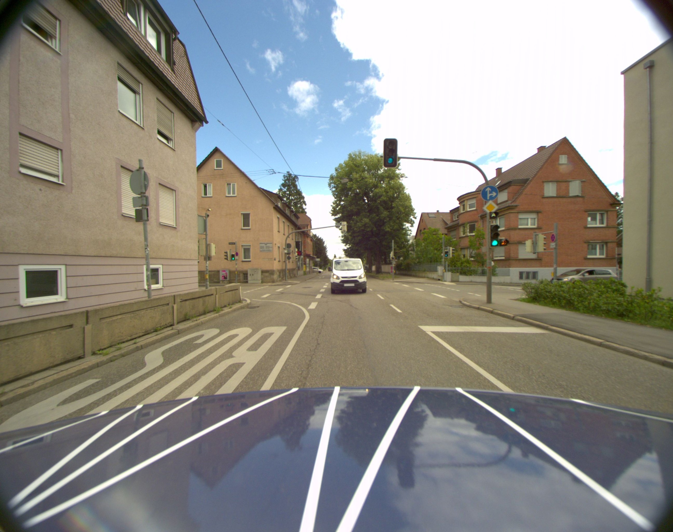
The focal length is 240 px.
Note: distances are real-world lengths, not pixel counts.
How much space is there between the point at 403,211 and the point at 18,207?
28656 mm

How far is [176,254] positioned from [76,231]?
3.37 metres

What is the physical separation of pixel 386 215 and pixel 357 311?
77.9 ft

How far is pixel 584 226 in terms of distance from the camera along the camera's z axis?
2183cm

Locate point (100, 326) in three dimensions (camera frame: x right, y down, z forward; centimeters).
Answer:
(-429, 105, 427)

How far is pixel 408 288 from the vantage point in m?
16.3

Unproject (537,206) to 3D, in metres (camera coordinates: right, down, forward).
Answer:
(18.44, -5.71, 21.82)

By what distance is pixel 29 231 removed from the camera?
15.2 feet

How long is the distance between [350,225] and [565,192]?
21.9m

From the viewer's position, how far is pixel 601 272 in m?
17.6

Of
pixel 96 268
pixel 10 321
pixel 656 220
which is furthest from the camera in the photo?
pixel 656 220

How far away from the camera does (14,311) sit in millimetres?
4449

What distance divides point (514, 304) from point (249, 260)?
20.0m

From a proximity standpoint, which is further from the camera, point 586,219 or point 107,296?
point 586,219

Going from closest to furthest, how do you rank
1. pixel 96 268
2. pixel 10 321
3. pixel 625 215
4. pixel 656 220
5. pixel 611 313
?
pixel 10 321 → pixel 96 268 → pixel 611 313 → pixel 656 220 → pixel 625 215

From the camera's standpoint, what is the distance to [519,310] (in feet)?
26.5

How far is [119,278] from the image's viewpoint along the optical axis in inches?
258

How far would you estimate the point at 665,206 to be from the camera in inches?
339

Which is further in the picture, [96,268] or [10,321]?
[96,268]

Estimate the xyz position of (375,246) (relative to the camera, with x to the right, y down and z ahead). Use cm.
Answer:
(520, -315, 3311)

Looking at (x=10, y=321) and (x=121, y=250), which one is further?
(x=121, y=250)

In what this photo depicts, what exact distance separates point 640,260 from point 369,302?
35.5 ft

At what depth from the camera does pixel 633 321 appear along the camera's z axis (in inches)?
237
